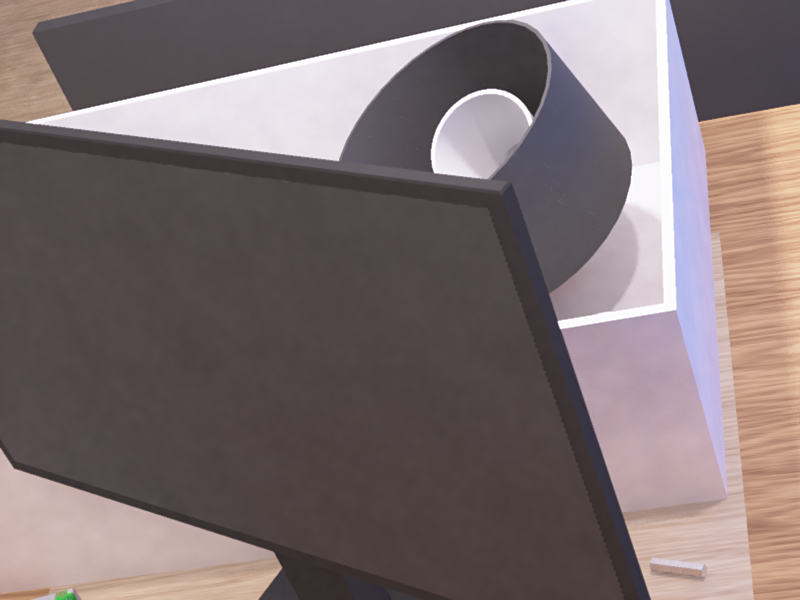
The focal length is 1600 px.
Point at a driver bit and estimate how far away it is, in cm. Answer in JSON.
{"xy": [678, 567], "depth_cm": 102.1}
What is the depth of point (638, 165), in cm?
137.2
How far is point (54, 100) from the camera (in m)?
3.883
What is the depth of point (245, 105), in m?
1.375
